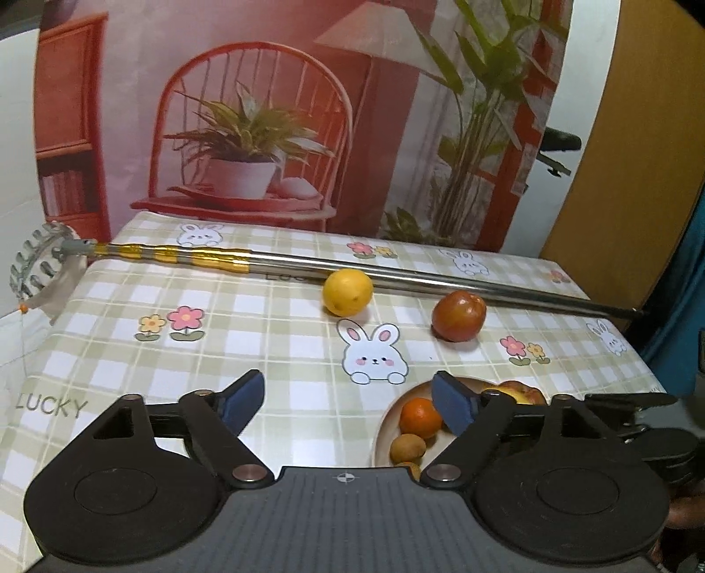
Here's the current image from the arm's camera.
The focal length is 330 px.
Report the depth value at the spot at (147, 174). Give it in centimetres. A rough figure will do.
approximately 56cm

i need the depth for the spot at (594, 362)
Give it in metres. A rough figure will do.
approximately 0.40m

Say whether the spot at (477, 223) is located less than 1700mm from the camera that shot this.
yes

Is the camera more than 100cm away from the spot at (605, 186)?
no

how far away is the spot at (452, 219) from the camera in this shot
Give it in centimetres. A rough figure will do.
approximately 78cm

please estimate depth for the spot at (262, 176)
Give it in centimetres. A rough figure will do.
approximately 63cm

